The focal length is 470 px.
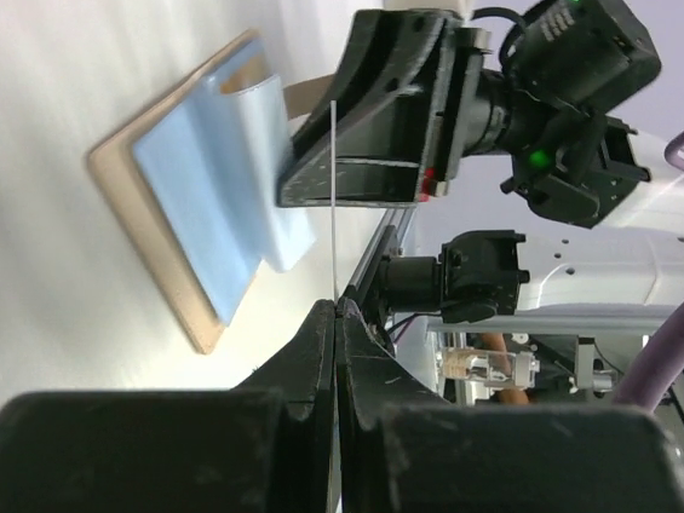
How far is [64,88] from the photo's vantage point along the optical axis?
0.491 feet

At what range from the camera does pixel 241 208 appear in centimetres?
23.7

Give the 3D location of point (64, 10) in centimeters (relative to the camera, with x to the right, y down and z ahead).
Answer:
(-9.0, -8.0, 15.0)

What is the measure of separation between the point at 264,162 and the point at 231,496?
0.203 m

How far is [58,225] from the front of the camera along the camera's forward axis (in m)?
0.146

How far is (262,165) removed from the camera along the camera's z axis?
0.223 m

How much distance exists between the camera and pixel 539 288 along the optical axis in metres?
0.454

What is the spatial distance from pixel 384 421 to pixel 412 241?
2.518 feet

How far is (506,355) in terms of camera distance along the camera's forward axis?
3.306 feet

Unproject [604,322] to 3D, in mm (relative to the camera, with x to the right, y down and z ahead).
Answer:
(424, 107, 767)

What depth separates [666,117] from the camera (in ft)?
2.220

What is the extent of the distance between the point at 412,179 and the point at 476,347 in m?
0.898

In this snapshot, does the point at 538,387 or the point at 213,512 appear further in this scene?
the point at 538,387

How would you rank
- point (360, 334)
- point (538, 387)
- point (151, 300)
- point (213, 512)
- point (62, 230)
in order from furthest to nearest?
point (538, 387) → point (151, 300) → point (62, 230) → point (360, 334) → point (213, 512)

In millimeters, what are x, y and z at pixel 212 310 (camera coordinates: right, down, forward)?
(-62, 26, 224)

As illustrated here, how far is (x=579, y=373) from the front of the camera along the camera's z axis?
97.7 cm

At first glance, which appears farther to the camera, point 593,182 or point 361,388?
point 593,182

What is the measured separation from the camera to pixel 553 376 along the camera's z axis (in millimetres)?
1041

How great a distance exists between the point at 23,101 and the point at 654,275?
482 millimetres

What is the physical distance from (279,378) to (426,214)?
0.768 m

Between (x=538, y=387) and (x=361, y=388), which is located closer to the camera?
(x=361, y=388)

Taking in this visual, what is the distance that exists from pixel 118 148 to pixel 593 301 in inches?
17.45

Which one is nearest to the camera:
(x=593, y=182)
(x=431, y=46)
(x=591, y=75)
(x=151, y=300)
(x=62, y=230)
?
(x=62, y=230)
